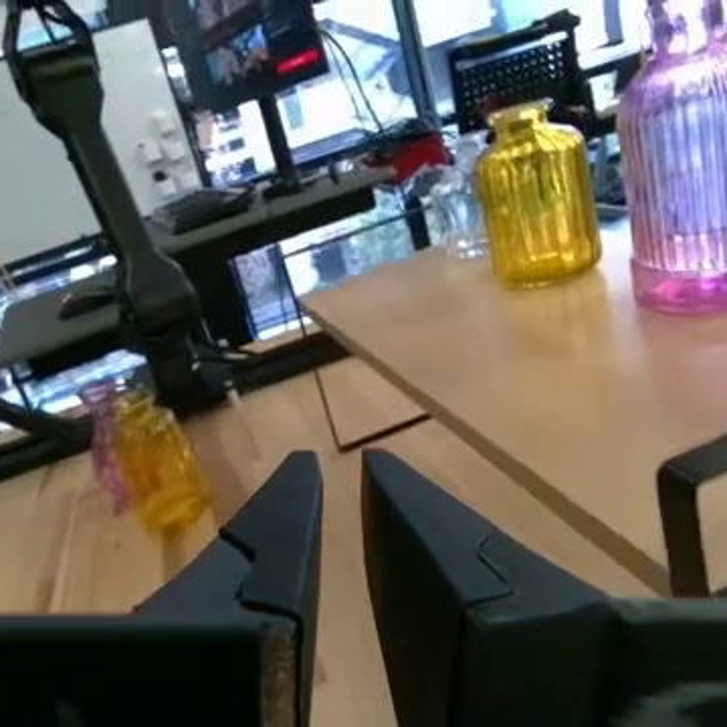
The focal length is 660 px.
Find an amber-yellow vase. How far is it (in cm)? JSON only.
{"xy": [536, 180], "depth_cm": 35.9}
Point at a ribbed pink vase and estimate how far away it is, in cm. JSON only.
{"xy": [701, 108], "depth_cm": 25.7}
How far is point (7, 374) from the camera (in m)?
1.083
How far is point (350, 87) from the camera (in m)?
3.478
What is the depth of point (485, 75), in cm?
220.9
